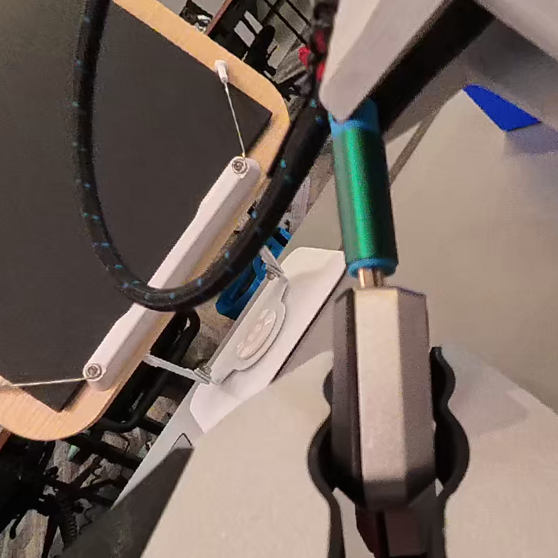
Q1. Is the surface at (138, 116) less than 70 cm out from the lens?
A1. yes

Q2. Is the surface at (38, 240) less than 70 cm out from the lens?
A2. yes

Q3. Is the surface at (229, 312) less than 100 cm out from the lens?
A3. no

Q4. Is the surface at (384, 249) less than 5 cm out from the lens?
A4. no

Q5. Is the surface at (298, 80) less than 220 cm out from the lens?
A5. no

Q6. Is the surface at (524, 139) less than 20 cm out from the lens?
A6. no

